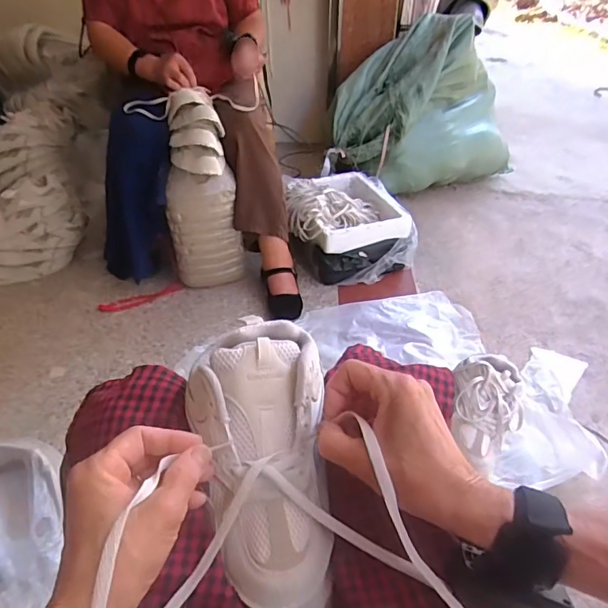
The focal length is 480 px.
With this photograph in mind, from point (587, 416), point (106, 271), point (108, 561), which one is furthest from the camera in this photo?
point (106, 271)

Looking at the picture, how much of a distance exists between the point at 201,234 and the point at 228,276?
0.146m

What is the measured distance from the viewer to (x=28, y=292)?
1285mm

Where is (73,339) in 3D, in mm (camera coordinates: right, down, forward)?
(-551, 85, 1139)

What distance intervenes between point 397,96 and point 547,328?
2.745 ft

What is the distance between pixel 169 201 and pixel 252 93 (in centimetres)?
32.4

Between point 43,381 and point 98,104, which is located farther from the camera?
point 98,104

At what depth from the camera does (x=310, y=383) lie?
388 mm

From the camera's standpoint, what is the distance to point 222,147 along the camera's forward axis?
3.660 ft

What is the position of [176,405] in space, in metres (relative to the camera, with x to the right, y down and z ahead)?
(-0.106, 0.085, 0.398)

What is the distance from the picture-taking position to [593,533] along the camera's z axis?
10.61 inches

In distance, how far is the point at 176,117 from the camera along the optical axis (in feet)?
3.429

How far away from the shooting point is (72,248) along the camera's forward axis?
1.337m

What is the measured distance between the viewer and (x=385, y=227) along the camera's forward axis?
1.234 m

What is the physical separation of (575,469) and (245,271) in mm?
875

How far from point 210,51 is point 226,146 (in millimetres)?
292

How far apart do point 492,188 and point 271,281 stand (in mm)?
1084

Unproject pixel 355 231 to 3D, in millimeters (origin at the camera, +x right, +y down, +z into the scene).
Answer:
(131, -185, 1217)

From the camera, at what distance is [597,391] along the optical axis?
110.1 cm

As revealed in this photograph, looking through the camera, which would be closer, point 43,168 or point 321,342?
point 321,342

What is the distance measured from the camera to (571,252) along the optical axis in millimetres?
1499

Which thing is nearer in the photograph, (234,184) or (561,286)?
(234,184)

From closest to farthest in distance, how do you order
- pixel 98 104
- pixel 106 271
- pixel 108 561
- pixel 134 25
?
pixel 108 561 → pixel 134 25 → pixel 106 271 → pixel 98 104
